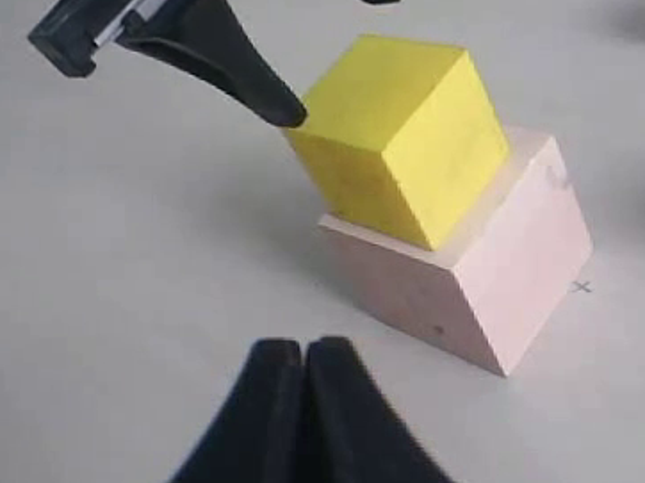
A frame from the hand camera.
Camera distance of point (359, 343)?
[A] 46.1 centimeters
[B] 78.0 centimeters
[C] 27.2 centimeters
[A]
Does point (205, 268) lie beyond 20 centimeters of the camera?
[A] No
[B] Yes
[B]
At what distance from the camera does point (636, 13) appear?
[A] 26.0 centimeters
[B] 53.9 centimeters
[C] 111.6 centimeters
[B]
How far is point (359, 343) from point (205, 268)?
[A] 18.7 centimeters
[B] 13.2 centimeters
[B]
